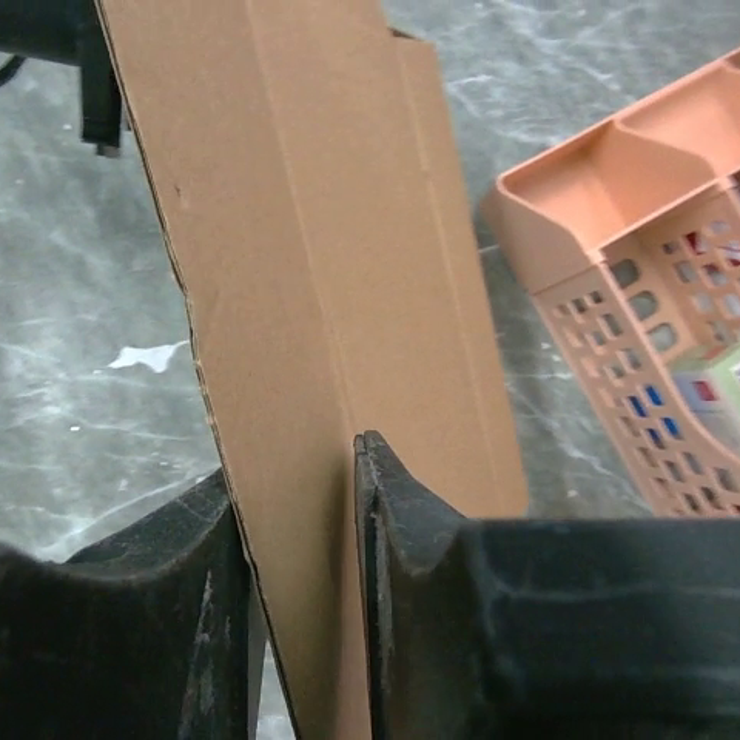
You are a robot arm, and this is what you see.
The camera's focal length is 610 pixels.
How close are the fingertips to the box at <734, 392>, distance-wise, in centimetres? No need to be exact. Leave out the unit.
28
